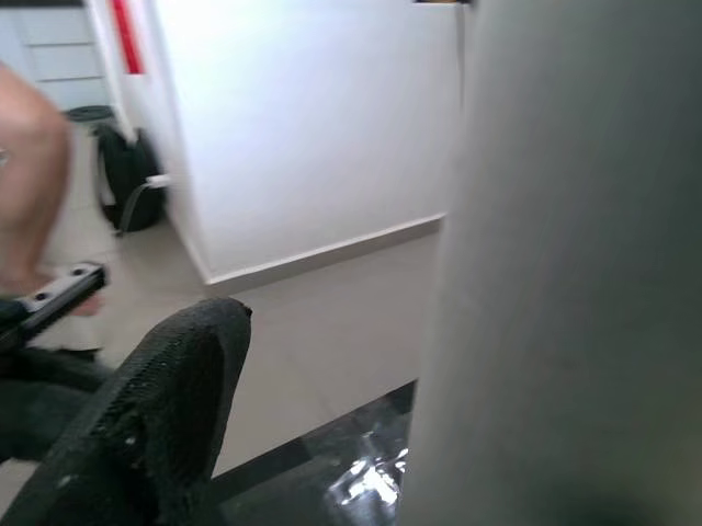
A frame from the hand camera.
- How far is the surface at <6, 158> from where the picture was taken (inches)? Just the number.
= 32.2
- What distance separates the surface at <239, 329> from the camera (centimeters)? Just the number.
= 8.7
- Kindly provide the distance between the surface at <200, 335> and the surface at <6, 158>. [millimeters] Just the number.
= 986
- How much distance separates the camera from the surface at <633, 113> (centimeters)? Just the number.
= 6.1
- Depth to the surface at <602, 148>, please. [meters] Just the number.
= 0.062
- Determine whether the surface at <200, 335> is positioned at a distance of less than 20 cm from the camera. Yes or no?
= Yes
